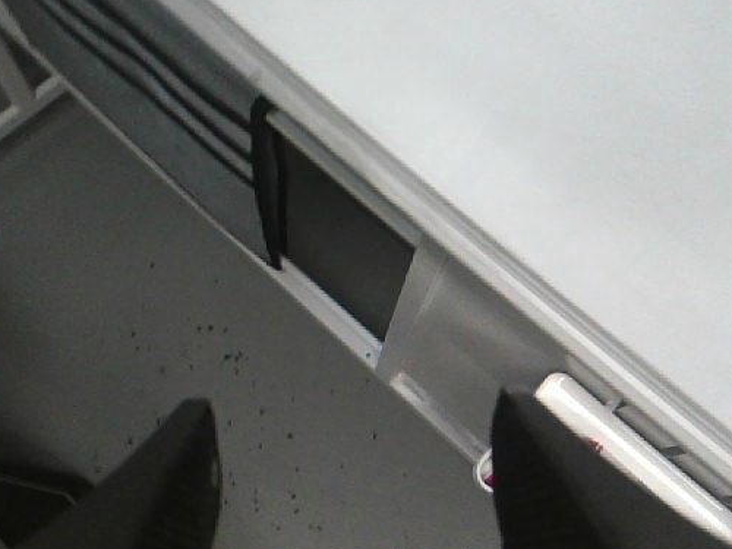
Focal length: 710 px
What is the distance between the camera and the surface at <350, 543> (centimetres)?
It's roughly 103.8 centimetres from the lens.

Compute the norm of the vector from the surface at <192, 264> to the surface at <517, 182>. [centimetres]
Looks like 93.7 centimetres.

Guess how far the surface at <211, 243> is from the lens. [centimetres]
Somewhere near 118.3 centimetres.

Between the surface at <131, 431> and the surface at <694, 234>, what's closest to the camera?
Closer: the surface at <694, 234>

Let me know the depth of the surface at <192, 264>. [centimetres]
116.9 centimetres or so.

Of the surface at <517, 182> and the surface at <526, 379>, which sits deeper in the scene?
It would be the surface at <526, 379>.

